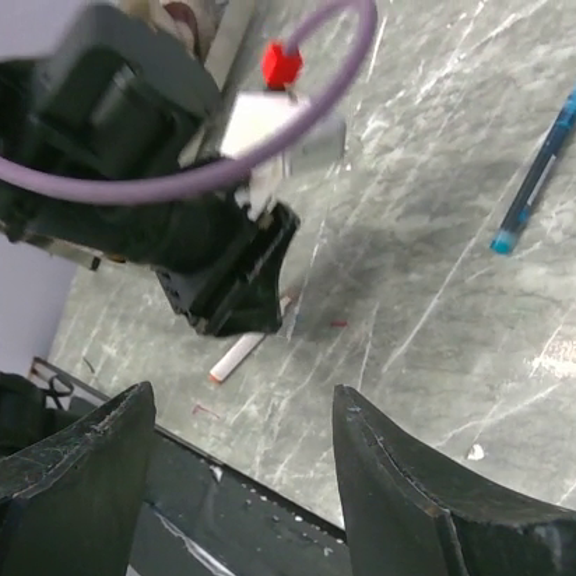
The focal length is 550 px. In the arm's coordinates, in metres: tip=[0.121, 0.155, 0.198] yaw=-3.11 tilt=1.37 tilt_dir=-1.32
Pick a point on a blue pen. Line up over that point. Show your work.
Blue pen: pixel (550, 140)
Where the gripper would land: (548, 474)
Offset right in the picture ≈ 0.039 m
Offset up in the picture ≈ 0.179 m
Picture right, in the arm's axes = (cos(yaw), sin(yaw)) = (cos(-3.11), sin(-3.11)) = (-1.000, -0.032)
Picture up, in the arm's axes = (-sin(yaw), cos(yaw)) = (0.032, -1.000)
Move = offset right × picture right + offset up × picture up = 0.039 × (-1.000, -0.032) + 0.179 × (0.032, -1.000) = (-0.033, -0.180) m
Goal = tip + move = (0.121, 0.155) + (-0.033, -0.180) = (0.088, -0.025) m
Length of the move = √((-0.033)² + (-0.180)²) = 0.183 m
Already lined up (within 0.02 m)? 0.183 ≥ 0.02, so no
